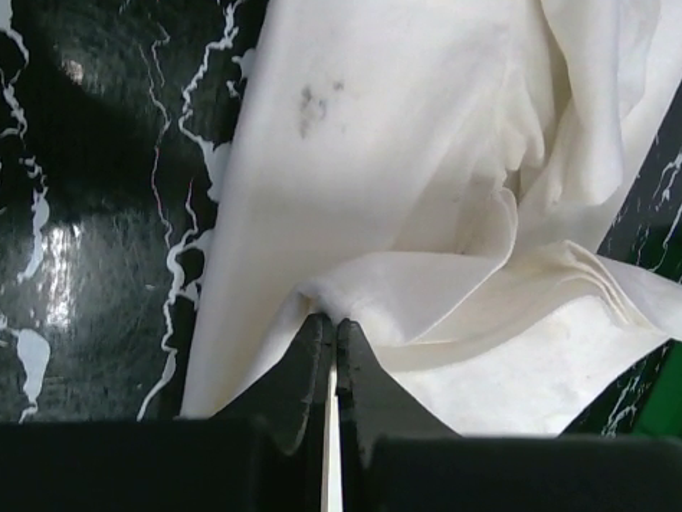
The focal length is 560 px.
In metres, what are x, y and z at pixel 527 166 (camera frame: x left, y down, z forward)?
(-0.082, -0.039, 0.245)

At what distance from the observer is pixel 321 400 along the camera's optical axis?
0.088 metres

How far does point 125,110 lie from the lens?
15.0cm

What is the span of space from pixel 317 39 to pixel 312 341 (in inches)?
3.88

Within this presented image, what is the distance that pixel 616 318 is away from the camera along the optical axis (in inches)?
10.47

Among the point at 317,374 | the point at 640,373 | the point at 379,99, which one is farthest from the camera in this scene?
the point at 640,373

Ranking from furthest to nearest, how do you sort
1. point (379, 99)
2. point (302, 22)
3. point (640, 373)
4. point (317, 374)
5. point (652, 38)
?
point (640, 373) → point (652, 38) → point (379, 99) → point (302, 22) → point (317, 374)

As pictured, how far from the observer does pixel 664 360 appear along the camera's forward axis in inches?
20.56

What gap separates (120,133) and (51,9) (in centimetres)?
3.3

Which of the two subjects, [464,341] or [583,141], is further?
[464,341]

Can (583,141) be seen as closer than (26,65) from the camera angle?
No

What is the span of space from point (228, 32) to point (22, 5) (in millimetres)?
51

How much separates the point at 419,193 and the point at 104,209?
0.115 meters

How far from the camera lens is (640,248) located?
0.381 meters

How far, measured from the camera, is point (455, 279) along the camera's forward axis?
0.217 metres

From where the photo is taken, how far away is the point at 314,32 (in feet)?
0.547

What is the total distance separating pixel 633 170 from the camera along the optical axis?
29.8 centimetres

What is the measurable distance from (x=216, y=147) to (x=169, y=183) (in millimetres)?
18

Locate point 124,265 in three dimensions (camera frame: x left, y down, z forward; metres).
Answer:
(0.065, 0.003, 0.169)

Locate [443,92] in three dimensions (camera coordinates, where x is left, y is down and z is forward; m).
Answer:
(-0.037, -0.059, 0.203)

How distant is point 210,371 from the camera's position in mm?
205

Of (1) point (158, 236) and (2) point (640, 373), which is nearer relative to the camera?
(1) point (158, 236)

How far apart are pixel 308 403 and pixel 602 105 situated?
18.4 centimetres
